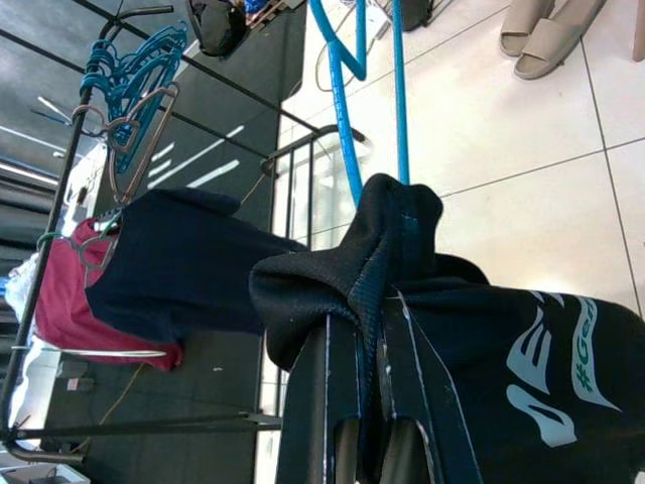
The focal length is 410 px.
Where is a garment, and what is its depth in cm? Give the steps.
Location: (155, 305)
Opposite edges: (161, 340), (228, 198)
Span in pixels = √((228 - 161)² + (340 - 198)²) = 157 px
True span ≈ 38.0 cm
Depth = focal length × true span / span in pixels = 410 × 38.0 / 157 = 99.2 cm
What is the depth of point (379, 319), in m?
0.09
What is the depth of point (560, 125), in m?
1.00
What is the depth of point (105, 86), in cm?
102.5
